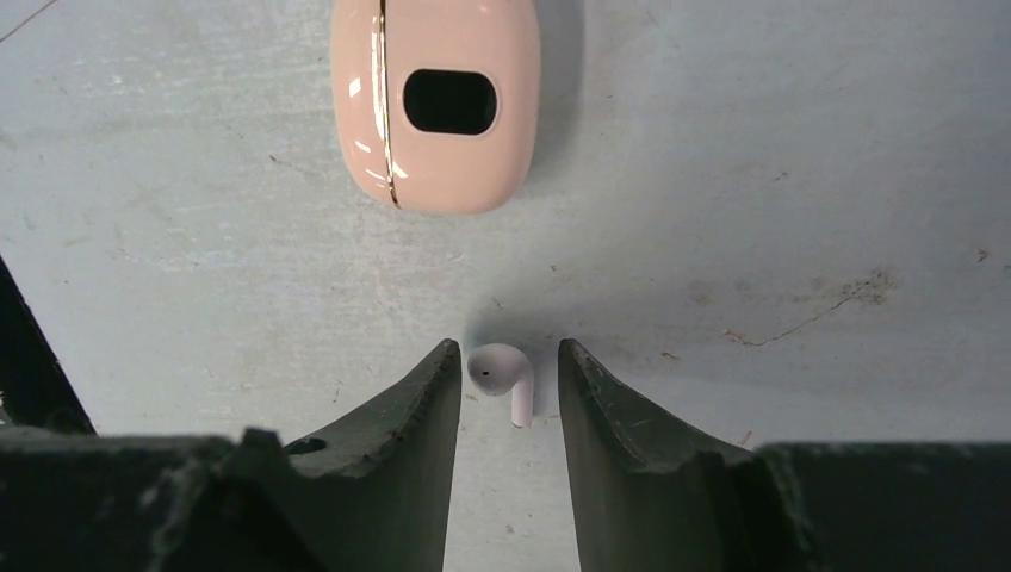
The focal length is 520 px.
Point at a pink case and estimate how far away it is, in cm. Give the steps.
Location: (435, 101)
Edge pixels: (335, 106), (537, 106)
Apparent span = 537 - 335 = 202 px
Real span ≈ 4.3 cm
Distance from the camera = focal length · real span / apparent span = 520 · 4.3 / 202 = 11.1 cm
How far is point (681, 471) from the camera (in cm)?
4.2
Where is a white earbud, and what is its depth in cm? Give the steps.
Location: (501, 372)
Edge pixels: (493, 396), (528, 359)
Apparent span = √((528 - 493)² + (396 - 359)²) = 51 px
Real span ≈ 1.6 cm
Distance from the camera = focal length · real span / apparent span = 520 · 1.6 / 51 = 16.3 cm
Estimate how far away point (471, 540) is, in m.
0.195
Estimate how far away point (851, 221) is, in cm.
12.2
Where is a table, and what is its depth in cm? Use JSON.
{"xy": [775, 179], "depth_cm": 12.1}
